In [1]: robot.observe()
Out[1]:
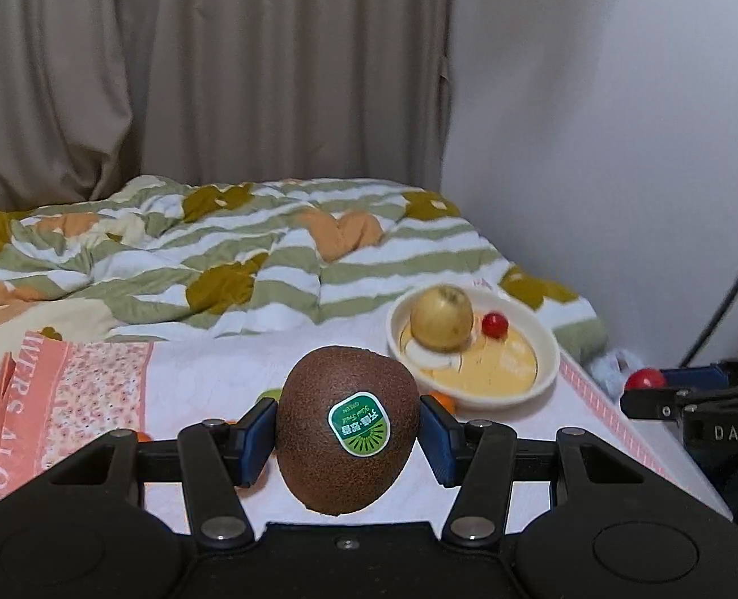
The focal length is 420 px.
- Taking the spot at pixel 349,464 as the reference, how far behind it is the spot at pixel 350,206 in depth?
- Looks like 108.4 cm.
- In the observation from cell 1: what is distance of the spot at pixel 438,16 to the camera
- The depth is 124.2 cm.
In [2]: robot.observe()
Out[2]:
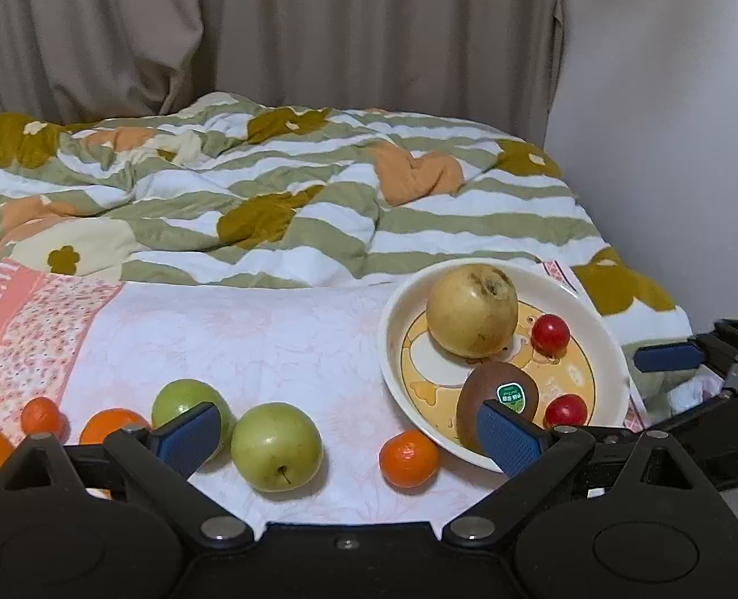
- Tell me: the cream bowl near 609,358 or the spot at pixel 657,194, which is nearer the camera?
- the cream bowl near 609,358
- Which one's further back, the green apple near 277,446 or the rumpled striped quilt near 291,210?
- The rumpled striped quilt is deeper.
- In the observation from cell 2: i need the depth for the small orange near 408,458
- I'd estimate 23.6 cm.
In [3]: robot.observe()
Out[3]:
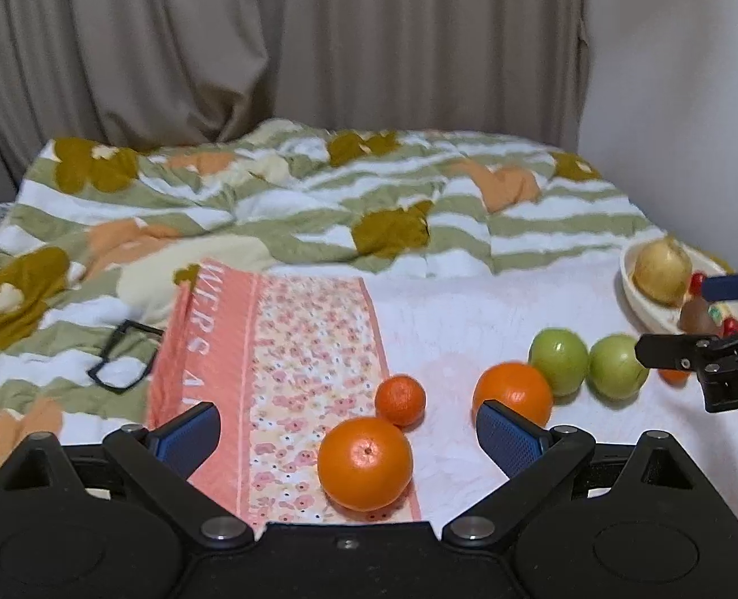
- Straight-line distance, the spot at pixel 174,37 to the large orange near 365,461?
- That's roughly 128.1 cm.
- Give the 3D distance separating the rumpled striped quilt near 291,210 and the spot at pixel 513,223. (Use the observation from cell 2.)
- Close to 42.8 cm.
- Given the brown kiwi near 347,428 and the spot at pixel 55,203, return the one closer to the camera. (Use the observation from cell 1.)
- The brown kiwi near 347,428 is nearer.
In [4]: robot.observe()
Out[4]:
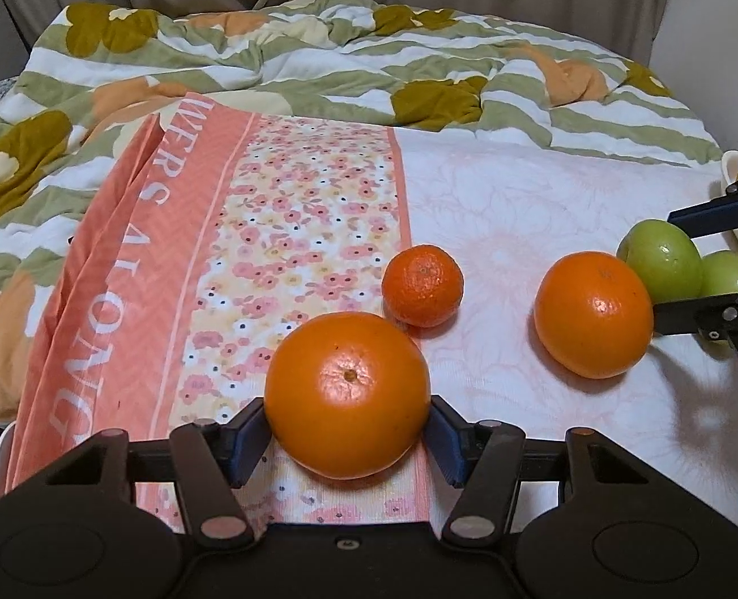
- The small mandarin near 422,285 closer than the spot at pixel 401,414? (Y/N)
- N
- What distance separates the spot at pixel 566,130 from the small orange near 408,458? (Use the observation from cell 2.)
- I'd say 123.2 cm.
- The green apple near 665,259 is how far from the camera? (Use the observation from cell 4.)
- It's about 16.9 cm away.
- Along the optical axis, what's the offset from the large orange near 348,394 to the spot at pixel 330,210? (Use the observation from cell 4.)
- About 11.5 cm further away.
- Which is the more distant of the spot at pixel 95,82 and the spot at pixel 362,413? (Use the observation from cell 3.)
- The spot at pixel 95,82 is the more distant one.
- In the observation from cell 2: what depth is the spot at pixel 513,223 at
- The depth is 79.5 cm.
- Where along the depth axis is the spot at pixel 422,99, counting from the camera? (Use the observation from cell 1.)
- The depth is 143.7 cm.
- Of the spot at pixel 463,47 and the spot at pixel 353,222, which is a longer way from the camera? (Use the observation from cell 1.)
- That's the spot at pixel 463,47.
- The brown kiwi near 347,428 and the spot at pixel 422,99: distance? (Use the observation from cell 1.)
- Close to 154.0 cm.
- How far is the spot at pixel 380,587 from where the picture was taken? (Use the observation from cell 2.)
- Looks like 4.9 cm.
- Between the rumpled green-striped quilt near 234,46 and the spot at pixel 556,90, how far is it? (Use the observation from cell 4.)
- It comes to 64.9 cm.
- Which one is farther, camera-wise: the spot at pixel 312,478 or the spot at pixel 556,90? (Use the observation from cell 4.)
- I think the spot at pixel 556,90.
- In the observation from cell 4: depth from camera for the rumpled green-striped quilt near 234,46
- It's roughly 73.0 cm from the lens.
